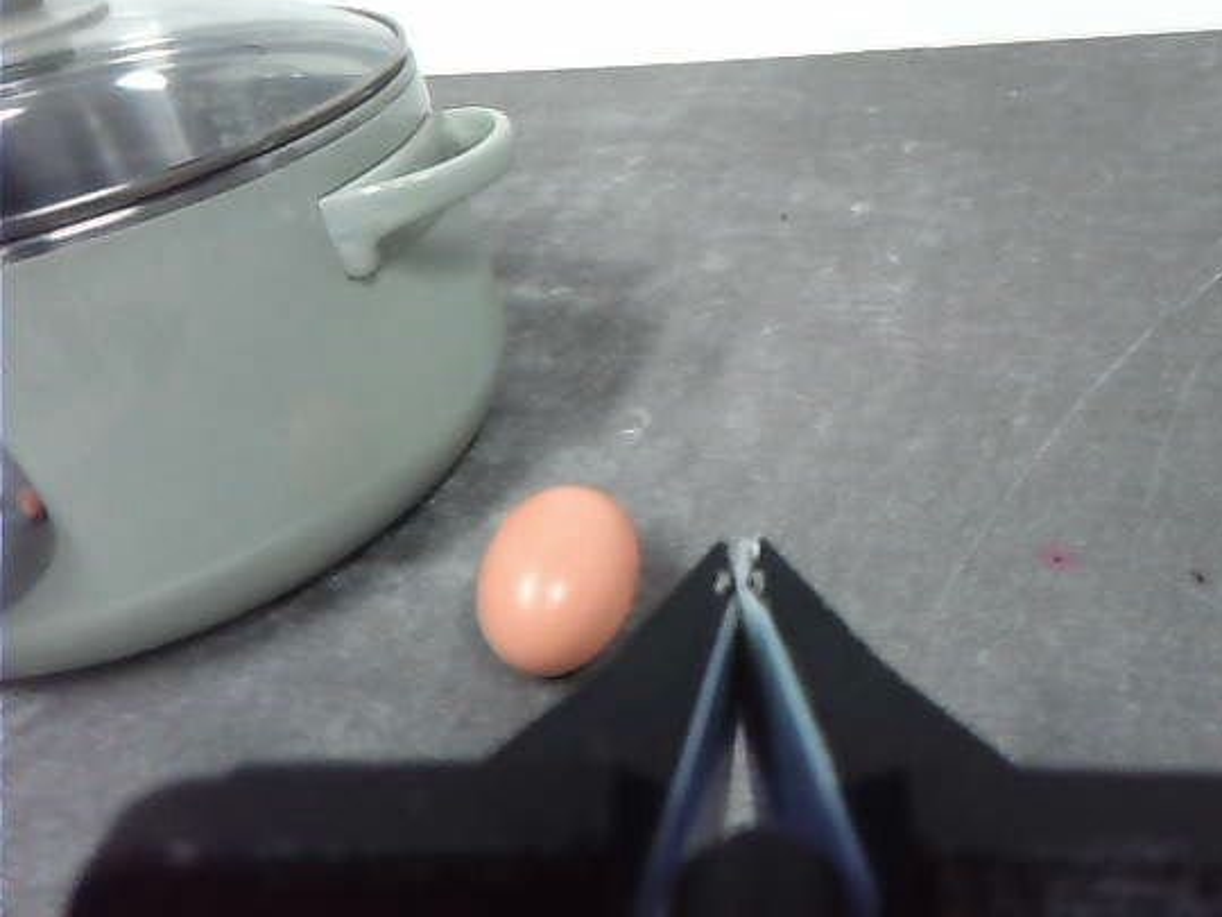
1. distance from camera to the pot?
Approximately 0.265 meters.
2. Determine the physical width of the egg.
Just about 0.044 meters.
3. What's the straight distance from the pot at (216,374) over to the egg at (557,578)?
Roughly 0.102 meters in a straight line.
